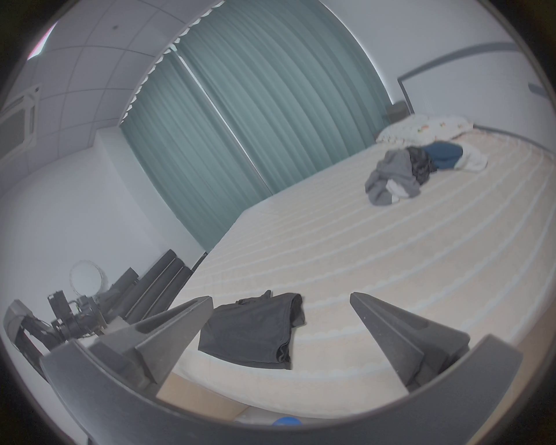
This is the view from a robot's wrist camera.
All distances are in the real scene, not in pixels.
the point at (143, 183) to the point at (184, 273) straight line: 1601 mm
the point at (261, 257) or the point at (280, 294) in front: the point at (280, 294)
camera depth of the point at (184, 273): 2054 mm
which farther the point at (261, 360) vs the point at (181, 201): the point at (181, 201)
camera range gap the point at (143, 183) over the point at (250, 261): 1229 mm
measured distance the point at (261, 360) to the point at (181, 201): 2472 mm
